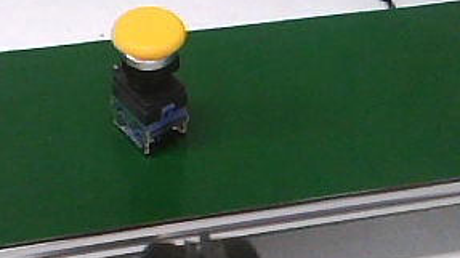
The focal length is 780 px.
* **the yellow button at x=151, y=34 physical width:** 3.6 centimetres
